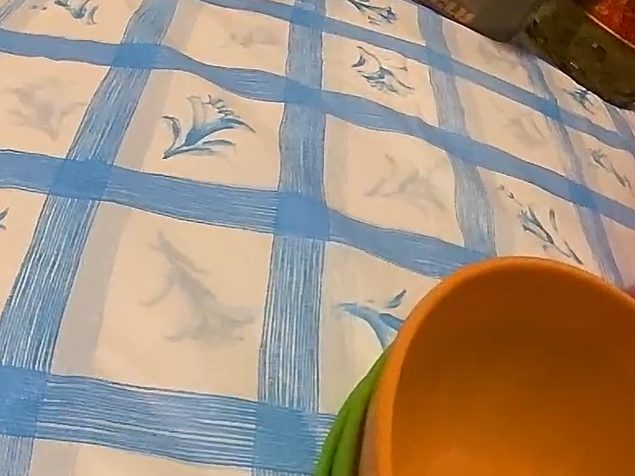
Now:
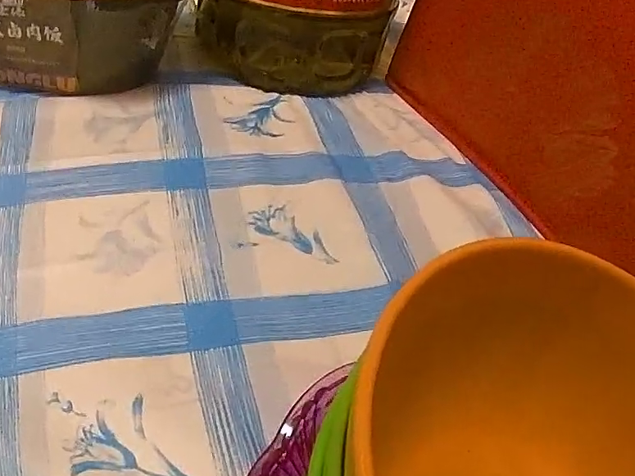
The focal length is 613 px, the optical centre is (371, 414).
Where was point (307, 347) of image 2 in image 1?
[631, 232]
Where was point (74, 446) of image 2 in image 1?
[520, 217]
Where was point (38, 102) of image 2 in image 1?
[440, 19]
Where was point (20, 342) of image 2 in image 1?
[476, 149]
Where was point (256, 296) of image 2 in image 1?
[602, 194]
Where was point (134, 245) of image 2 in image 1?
[532, 133]
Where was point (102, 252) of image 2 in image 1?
[514, 127]
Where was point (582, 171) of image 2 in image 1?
out of view
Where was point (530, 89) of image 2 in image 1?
out of view
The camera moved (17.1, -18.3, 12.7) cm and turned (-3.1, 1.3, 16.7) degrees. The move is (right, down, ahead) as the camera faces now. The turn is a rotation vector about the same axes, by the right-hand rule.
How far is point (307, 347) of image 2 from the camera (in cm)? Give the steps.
In image 1: (631, 232)
Lens distortion: too large to triangulate
Estimated depth ≈ 29.6 cm
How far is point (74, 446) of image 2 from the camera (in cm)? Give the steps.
In image 1: (520, 217)
Lens distortion: too large to triangulate
Estimated depth ≈ 24.0 cm
